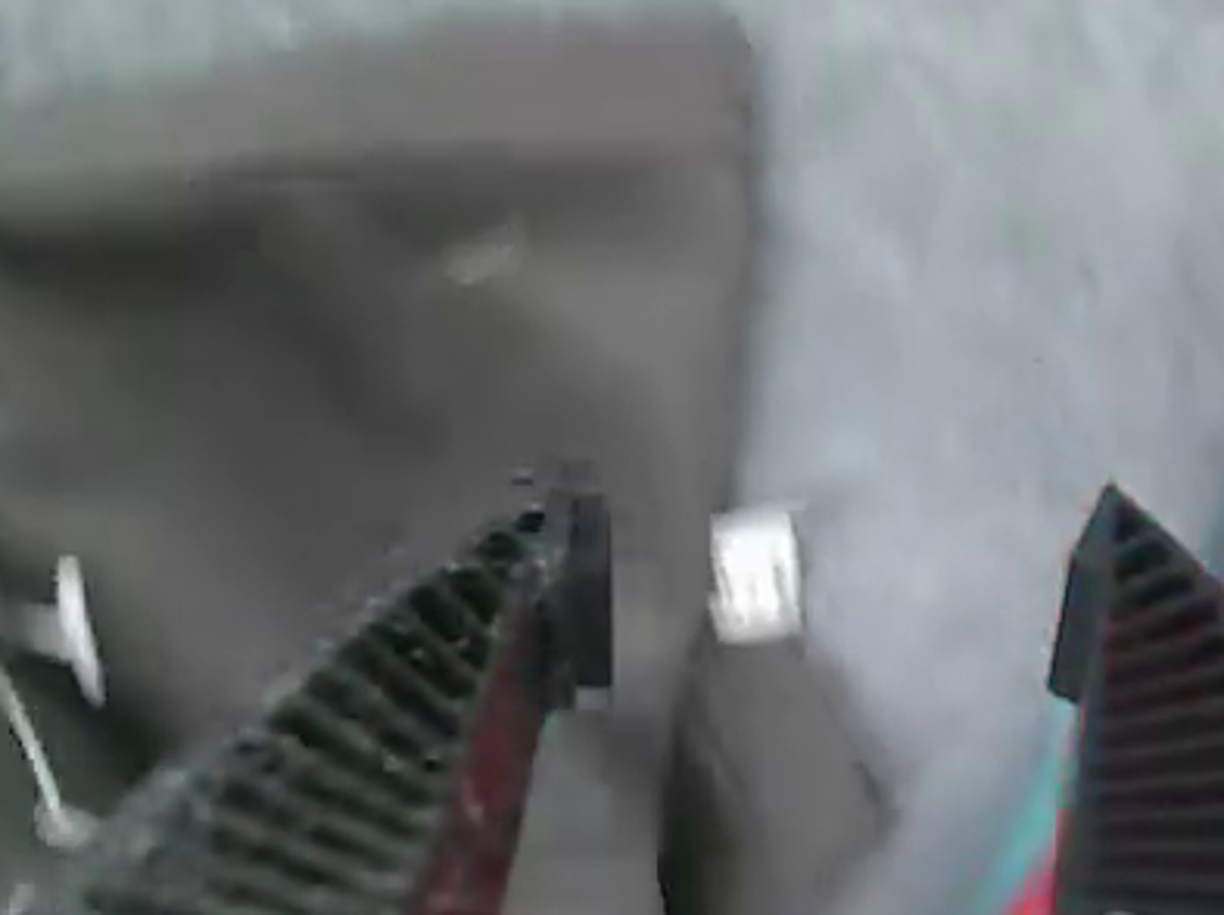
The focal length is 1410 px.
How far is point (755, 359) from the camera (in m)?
0.201
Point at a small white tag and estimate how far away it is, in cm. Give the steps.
Pixel: (755, 571)
Edges: (750, 509), (759, 646)
Apparent size = √((759 − 750)² + (646 − 509)²) = 137 px
Real size ≈ 2.1 cm
Depth = focal length × real size ÷ apparent size = 1410 × 2.1 ÷ 137 = 21.6 cm
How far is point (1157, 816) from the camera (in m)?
0.090
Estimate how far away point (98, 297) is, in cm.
18.2
